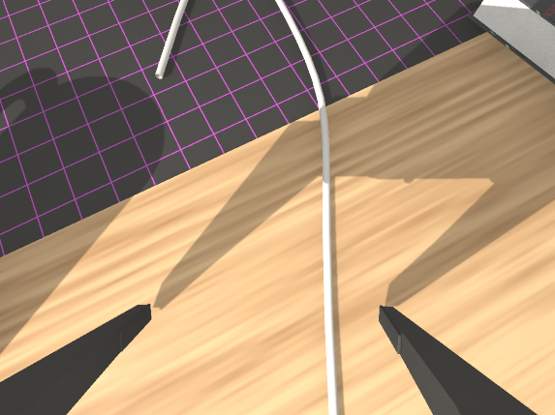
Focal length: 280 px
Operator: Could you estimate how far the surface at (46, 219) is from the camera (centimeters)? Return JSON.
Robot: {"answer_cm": 12.8}
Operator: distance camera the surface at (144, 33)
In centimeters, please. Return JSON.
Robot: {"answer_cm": 15.4}
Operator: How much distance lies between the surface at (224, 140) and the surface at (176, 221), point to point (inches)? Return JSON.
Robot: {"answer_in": 1.7}
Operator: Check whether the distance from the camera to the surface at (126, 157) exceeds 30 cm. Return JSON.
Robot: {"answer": false}
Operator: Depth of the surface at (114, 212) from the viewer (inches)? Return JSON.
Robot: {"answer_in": 5.0}
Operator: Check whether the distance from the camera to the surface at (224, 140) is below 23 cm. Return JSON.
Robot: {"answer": true}
